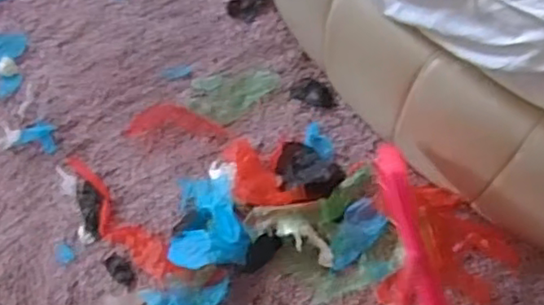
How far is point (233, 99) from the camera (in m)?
1.285
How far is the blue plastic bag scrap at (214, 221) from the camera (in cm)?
119.8
